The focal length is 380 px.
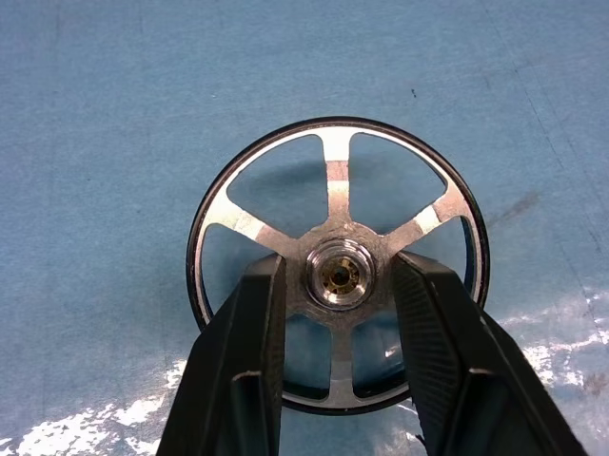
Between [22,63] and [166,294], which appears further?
[22,63]

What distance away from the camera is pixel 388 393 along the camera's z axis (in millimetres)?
110

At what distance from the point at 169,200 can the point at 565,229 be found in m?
0.15

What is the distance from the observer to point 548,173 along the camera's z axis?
0.15 metres

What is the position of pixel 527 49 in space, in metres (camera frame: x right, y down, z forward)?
(0.102, -0.082, 0.166)

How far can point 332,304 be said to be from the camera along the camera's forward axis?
0.341 feet

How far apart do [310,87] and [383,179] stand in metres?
0.05

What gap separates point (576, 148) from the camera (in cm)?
15.0

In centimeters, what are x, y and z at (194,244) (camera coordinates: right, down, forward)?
(-3.5, 0.5, 12.2)

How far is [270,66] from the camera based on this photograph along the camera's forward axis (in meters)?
0.16

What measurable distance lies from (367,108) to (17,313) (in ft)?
0.49

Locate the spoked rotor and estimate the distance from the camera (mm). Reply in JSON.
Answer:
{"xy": [338, 181], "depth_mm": 109}

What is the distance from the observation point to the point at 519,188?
0.14 meters

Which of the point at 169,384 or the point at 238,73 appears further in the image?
the point at 238,73

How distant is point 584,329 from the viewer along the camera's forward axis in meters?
0.13

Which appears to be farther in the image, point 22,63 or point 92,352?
point 22,63

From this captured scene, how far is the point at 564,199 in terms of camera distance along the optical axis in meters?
0.14

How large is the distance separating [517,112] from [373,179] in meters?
0.07
